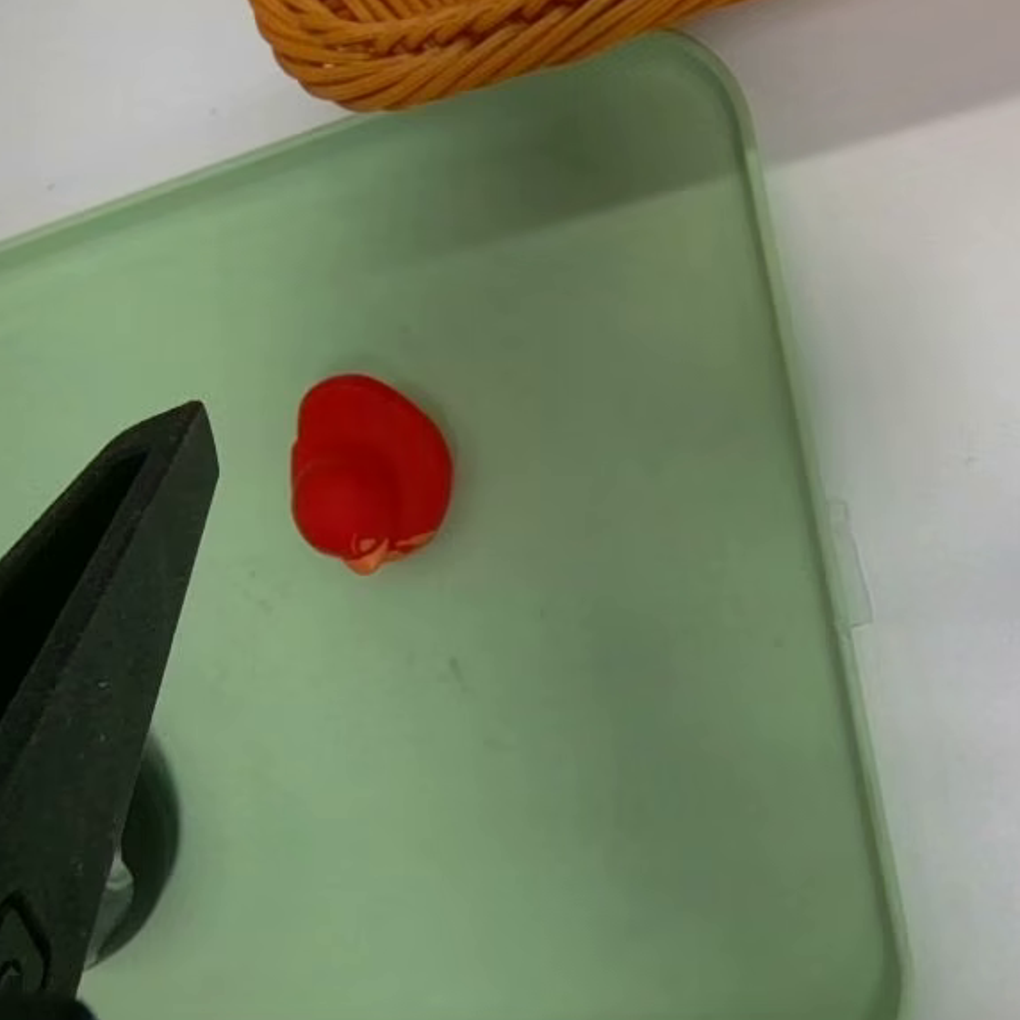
### I'm curious, is the red toy duck wider than 0.03 metres?
yes

### If the red toy duck were picked up and set down at the tray near (528, 894), which way would it have moved across the image: left or right?
right

### I need the image direction: is the red toy duck up or down from the tray near (528, 894) in this shot?
up

